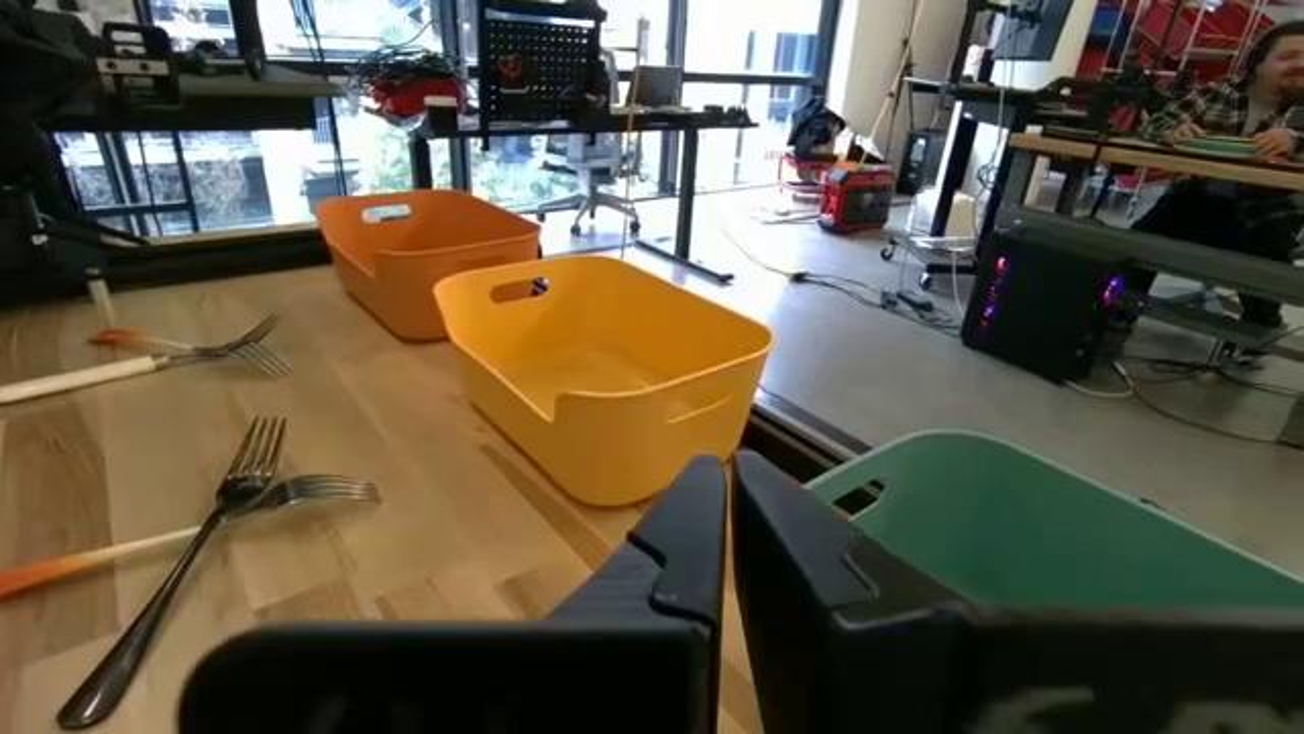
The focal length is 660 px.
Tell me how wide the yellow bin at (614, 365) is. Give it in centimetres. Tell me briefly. The yellow bin at (614, 365) is approximately 21.0 cm in width.
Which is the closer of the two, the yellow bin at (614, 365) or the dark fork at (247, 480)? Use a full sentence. Of the two, the yellow bin at (614, 365) and the dark fork at (247, 480), the one nearest the camera is the dark fork.
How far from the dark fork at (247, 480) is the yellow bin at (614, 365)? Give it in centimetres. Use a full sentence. From the yellow bin at (614, 365) to the dark fork at (247, 480) it is 24.6 cm.
